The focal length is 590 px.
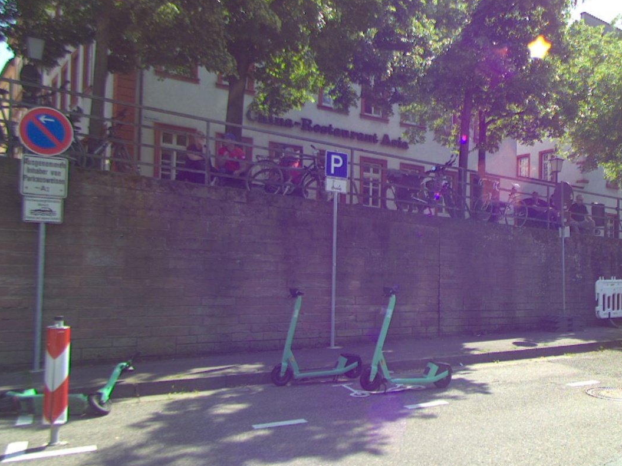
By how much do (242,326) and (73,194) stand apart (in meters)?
2.87

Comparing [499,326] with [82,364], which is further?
[499,326]

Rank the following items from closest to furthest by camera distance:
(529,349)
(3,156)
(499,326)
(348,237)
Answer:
1. (3,156)
2. (529,349)
3. (348,237)
4. (499,326)

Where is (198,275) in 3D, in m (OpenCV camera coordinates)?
(-1.61, 0.61, 8.90)

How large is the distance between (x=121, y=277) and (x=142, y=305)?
46 centimetres

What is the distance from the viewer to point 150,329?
859cm

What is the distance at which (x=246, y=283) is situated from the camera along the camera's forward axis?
919 centimetres

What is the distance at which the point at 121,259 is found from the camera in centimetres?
851

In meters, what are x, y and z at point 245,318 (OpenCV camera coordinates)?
(-0.96, 1.26, 9.15)

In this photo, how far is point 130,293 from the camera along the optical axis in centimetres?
852

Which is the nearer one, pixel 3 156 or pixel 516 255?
pixel 3 156

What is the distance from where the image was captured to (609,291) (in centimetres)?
1216

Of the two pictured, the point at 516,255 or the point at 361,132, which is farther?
the point at 361,132

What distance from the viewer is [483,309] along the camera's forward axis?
11.1 metres

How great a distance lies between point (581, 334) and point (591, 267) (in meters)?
2.50

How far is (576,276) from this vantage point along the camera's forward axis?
1231cm

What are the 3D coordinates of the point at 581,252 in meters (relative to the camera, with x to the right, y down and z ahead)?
(6.05, 0.42, 12.41)

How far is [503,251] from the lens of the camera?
11.4 meters

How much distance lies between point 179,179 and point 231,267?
145cm

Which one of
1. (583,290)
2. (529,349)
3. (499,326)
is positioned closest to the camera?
(529,349)

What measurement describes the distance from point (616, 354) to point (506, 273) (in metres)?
2.92

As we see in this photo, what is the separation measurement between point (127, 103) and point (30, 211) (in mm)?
2087

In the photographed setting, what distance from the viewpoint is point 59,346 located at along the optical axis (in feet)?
16.8
